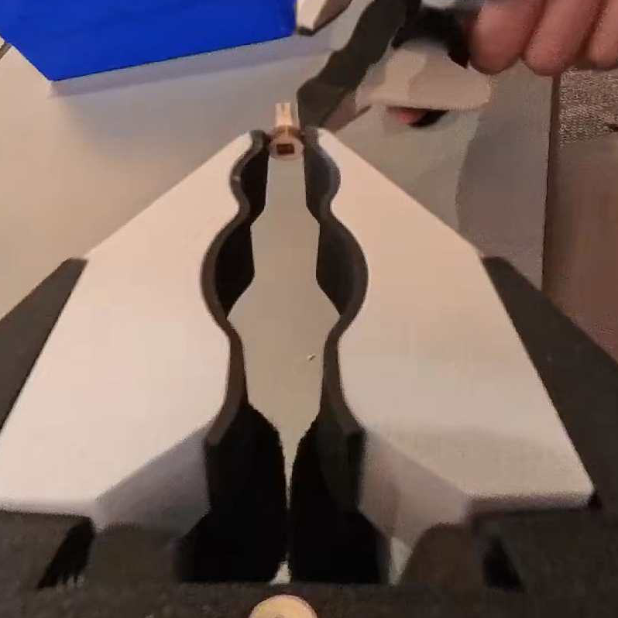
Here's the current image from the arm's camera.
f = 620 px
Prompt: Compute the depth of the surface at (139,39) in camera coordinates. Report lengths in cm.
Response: 48.0 cm.

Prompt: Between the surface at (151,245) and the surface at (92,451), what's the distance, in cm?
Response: 3.7 cm

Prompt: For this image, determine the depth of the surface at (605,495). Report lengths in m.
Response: It's about 0.070 m away.

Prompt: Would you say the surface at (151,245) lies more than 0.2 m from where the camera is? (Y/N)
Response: N

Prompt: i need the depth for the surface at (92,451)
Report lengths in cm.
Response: It's about 7.1 cm away.

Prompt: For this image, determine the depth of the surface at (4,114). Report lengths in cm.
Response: 55.9 cm.

